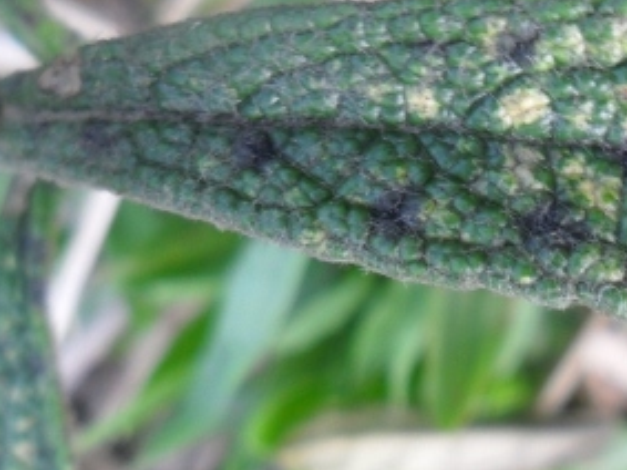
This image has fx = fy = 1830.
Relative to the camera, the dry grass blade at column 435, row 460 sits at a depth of 13.0 cm.
